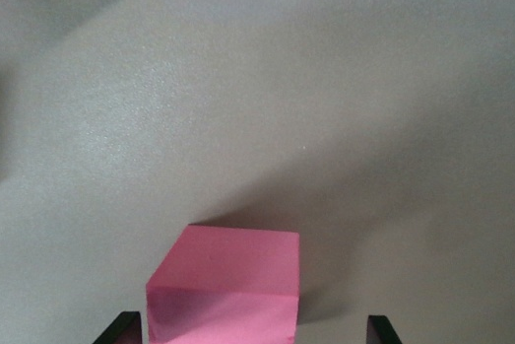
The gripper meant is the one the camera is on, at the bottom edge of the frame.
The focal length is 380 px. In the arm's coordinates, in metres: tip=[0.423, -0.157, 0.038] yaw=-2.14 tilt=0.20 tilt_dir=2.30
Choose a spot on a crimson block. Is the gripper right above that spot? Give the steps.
Crimson block: at (225, 318)
Where the gripper would land: (254, 333)
Offset right in the picture ≈ -0.010 m
Offset up in the picture ≈ 0.015 m
Picture right, in the arm's axes = (cos(yaw), sin(yaw)) = (cos(-2.14), sin(-2.14)) = (-0.539, -0.842)
Picture up, in the arm's axes = (-sin(yaw), cos(yaw)) = (0.842, -0.539)
Move = offset right × picture right + offset up × picture up = -0.010 × (-0.539, -0.842) + 0.015 × (0.842, -0.539) = (0.018, 0.000) m
Goal = tip + move = (0.423, -0.157) + (0.018, 0.000) = (0.441, -0.157) m
Distance to move = √(0.018² + 0.000²) = 0.018 m
Lined up (within 0.02 m)? 0.018 < 0.02, so yes
